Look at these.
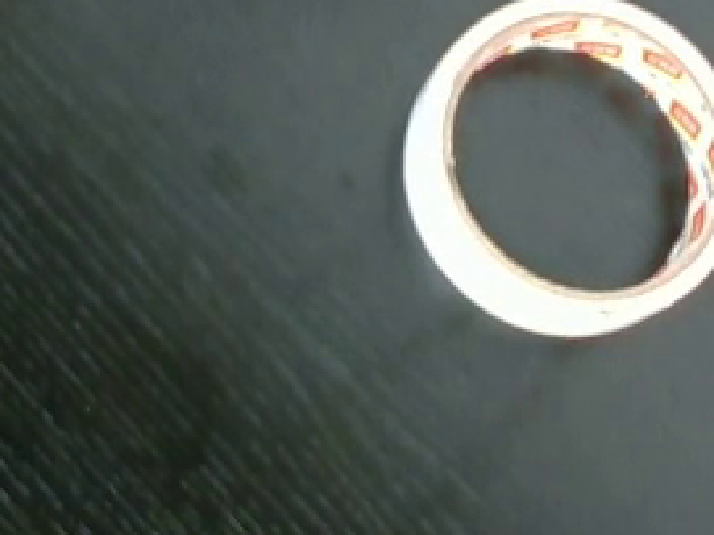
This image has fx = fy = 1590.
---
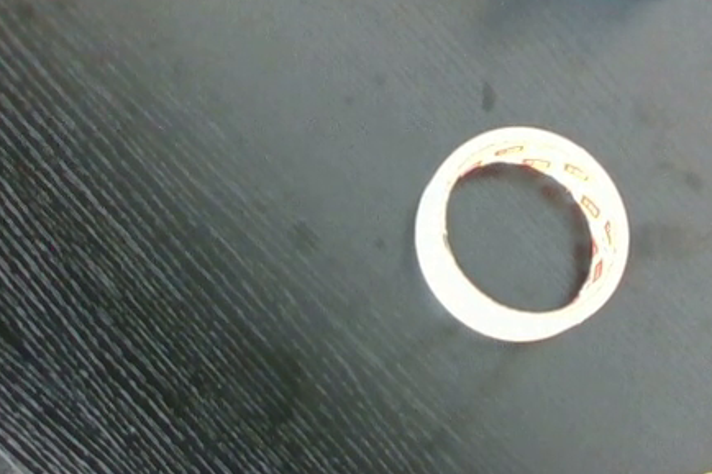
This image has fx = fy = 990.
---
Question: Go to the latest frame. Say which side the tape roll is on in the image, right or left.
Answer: right

